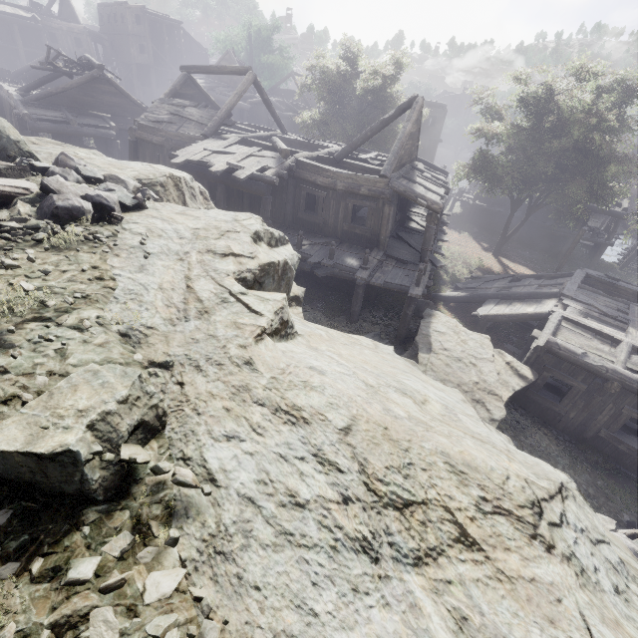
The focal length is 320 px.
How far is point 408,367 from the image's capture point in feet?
15.0

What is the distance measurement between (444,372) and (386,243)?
269 inches

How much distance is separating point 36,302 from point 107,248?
150 cm

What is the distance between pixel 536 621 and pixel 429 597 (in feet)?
2.01

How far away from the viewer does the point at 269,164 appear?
13617mm

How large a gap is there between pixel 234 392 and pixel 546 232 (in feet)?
113

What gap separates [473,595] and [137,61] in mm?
58169

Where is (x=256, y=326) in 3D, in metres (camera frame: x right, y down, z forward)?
(-0.66, 0.08, 3.39)

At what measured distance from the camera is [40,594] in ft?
4.87

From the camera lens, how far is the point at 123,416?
2.03 m

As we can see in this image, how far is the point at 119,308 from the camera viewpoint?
11.0 ft

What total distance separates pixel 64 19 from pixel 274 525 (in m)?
59.9

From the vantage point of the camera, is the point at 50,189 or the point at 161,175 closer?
the point at 50,189

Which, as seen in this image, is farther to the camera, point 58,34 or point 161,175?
point 58,34

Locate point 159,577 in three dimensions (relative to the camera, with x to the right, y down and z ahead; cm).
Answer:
(-84, 135, 167)

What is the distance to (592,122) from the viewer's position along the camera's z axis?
18.3 metres

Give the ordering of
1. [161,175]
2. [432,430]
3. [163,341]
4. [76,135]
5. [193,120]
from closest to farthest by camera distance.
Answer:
1. [432,430]
2. [163,341]
3. [161,175]
4. [193,120]
5. [76,135]

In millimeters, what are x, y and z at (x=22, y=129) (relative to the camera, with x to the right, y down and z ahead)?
(-18390, -11776, 19781)

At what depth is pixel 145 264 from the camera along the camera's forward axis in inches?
164

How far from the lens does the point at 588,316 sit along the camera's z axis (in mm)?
12914

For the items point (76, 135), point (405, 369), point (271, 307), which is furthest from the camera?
point (76, 135)

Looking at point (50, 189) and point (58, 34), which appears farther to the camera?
point (58, 34)

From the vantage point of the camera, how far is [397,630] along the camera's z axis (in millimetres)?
1633
